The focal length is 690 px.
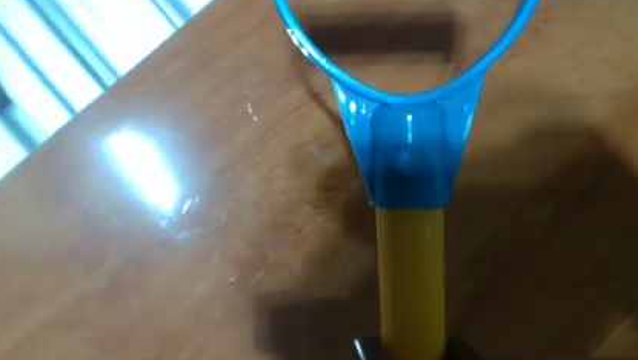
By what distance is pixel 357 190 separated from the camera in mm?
343

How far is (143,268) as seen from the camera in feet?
1.086

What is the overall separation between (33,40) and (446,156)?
0.794 ft

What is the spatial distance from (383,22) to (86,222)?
0.172m

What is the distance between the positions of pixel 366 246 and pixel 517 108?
10.2cm

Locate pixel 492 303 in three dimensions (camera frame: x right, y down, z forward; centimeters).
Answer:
(8.8, 6.3, 35.1)

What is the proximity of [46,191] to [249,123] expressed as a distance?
101 millimetres

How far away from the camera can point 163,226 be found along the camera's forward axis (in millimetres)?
332

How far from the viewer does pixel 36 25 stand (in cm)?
32.5

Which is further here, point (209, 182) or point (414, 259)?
point (209, 182)

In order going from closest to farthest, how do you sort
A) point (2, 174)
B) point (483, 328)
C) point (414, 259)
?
point (414, 259) → point (2, 174) → point (483, 328)

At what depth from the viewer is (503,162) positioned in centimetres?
35.1

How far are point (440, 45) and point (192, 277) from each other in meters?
0.166

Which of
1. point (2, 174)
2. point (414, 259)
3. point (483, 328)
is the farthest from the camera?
point (483, 328)

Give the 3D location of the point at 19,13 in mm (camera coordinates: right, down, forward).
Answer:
(-139, -77, 324)

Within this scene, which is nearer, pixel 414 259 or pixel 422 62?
pixel 414 259

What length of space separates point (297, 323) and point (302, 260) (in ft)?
0.103

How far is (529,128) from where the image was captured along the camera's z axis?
0.352m

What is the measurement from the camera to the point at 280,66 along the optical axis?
338 mm

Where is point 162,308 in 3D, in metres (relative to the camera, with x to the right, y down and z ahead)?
(-0.076, 0.062, 0.332)

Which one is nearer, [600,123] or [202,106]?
[202,106]

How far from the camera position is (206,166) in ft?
1.096

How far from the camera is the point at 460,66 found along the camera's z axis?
0.348 metres
